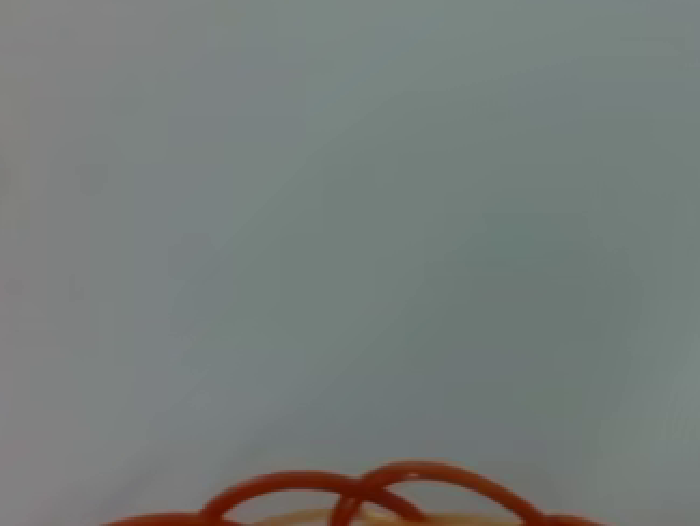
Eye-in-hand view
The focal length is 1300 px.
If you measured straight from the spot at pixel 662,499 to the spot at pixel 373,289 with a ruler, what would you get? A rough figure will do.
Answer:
about 9 centimetres
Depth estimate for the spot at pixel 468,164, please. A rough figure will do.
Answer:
about 34 centimetres
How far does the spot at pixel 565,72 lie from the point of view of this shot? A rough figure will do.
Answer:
about 35 centimetres
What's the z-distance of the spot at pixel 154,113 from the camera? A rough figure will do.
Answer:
about 39 centimetres
